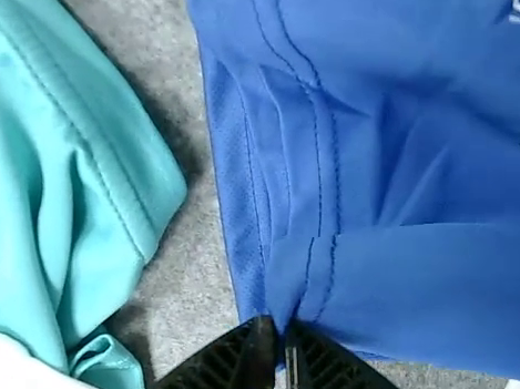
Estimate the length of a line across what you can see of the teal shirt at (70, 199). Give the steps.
Physical size ≈ 12.5 cm
Edges: (70, 14), (70, 375)
Apparent size = 375 − 14 = 361 px
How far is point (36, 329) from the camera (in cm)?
17.6
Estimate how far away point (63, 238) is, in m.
0.166
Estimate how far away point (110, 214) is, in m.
0.164
